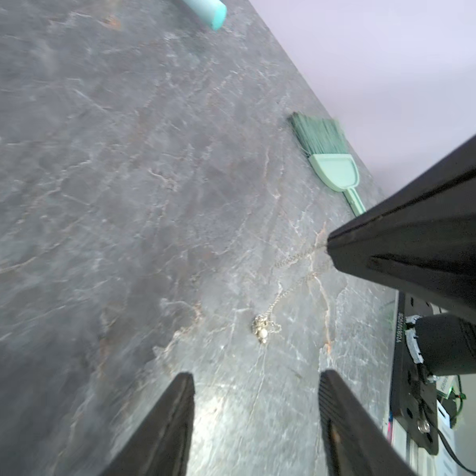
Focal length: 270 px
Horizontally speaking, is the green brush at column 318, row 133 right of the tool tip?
Yes.

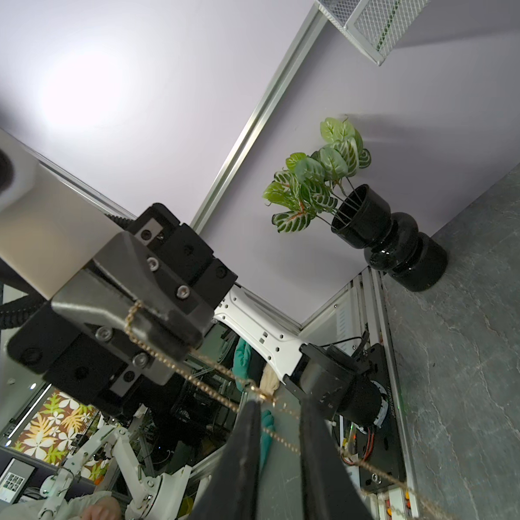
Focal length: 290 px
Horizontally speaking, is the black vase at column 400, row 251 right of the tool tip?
Yes.

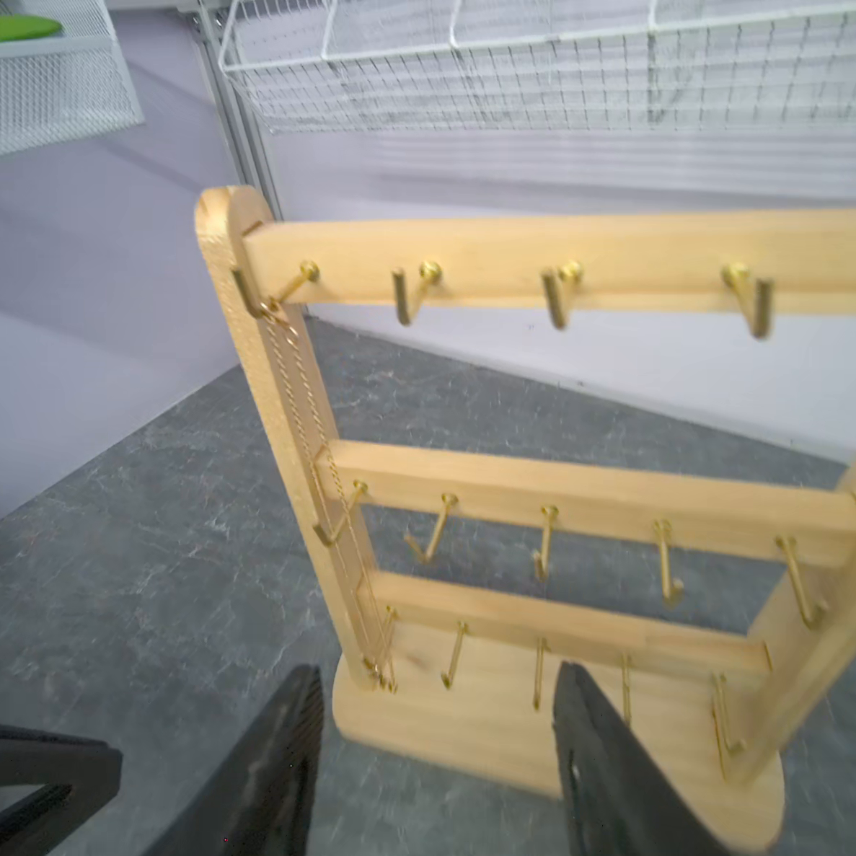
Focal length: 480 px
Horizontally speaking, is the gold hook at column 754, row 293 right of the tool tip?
Yes.

